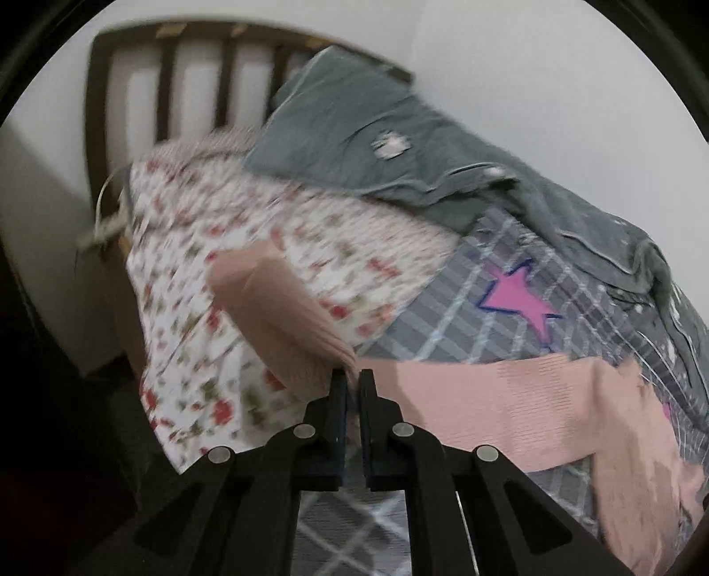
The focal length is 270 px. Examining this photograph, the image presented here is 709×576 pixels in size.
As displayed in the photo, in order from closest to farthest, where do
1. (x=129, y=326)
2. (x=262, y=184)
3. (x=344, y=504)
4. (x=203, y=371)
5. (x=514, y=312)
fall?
1. (x=344, y=504)
2. (x=203, y=371)
3. (x=129, y=326)
4. (x=514, y=312)
5. (x=262, y=184)

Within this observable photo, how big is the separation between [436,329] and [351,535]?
0.192 metres

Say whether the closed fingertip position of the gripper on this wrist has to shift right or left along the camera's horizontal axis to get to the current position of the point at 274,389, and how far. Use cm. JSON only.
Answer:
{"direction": "left", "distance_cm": 5.5}

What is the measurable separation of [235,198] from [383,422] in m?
0.372

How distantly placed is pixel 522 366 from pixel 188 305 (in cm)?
31.0

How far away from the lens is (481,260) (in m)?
0.367

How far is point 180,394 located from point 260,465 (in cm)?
16.4

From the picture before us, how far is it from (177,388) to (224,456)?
15.6cm

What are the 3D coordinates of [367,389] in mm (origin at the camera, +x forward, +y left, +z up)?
(105, -7, -33)

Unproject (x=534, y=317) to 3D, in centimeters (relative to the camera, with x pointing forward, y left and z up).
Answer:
(30.3, -24.4, -1.2)

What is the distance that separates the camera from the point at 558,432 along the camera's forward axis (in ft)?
0.557

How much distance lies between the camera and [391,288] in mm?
283

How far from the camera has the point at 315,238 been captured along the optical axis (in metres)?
0.324

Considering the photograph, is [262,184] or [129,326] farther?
[262,184]

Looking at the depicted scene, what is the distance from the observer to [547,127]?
541 millimetres

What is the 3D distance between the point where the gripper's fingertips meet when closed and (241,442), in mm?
109

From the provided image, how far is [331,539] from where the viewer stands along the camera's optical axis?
0.434 feet

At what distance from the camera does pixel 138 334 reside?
20.7 cm

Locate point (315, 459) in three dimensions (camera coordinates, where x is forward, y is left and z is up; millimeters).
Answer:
(71, 10, -44)

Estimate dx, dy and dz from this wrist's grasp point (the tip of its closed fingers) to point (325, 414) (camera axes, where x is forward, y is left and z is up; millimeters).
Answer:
(-41, 9, -2)

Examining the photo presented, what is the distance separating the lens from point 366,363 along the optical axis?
0.659 feet

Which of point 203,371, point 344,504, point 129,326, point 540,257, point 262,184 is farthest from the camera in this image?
point 262,184

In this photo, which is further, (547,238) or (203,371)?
(547,238)

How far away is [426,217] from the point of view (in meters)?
0.455

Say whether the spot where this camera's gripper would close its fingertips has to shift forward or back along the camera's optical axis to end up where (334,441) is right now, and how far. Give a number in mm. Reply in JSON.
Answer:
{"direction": "back", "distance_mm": 55}

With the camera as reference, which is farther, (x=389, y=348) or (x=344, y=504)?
(x=389, y=348)

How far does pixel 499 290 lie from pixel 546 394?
170 mm
